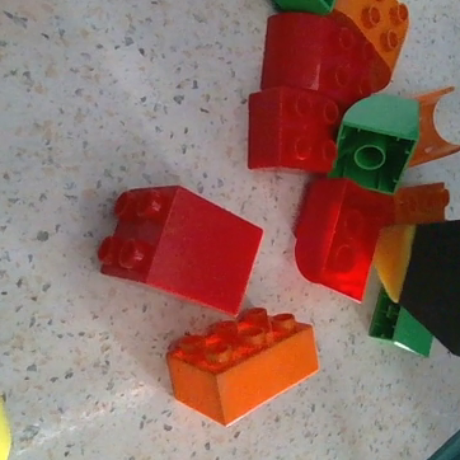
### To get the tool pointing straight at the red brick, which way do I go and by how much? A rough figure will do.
Left by 18 millimetres and up by 2 millimetres

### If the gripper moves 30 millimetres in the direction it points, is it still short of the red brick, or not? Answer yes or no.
Yes

